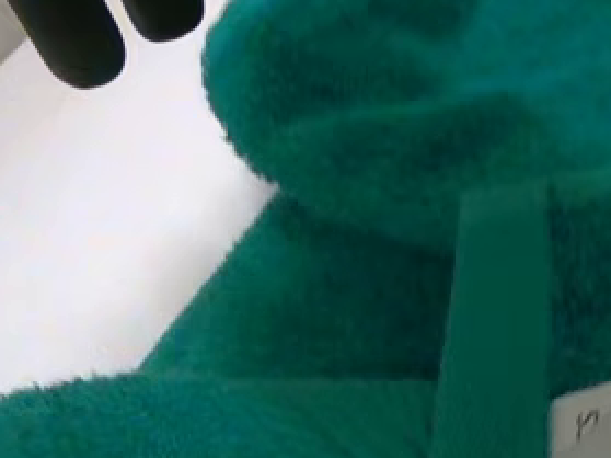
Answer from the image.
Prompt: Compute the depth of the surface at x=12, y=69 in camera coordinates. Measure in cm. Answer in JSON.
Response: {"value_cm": 57.1}

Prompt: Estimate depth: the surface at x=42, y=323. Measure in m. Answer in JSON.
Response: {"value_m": 0.339}

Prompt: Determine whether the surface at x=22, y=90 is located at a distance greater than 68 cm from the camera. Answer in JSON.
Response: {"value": false}

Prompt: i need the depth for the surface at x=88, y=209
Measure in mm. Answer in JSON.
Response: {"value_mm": 378}

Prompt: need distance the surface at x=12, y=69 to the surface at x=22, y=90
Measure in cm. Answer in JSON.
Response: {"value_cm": 5.0}

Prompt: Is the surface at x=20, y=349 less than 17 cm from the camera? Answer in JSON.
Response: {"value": false}

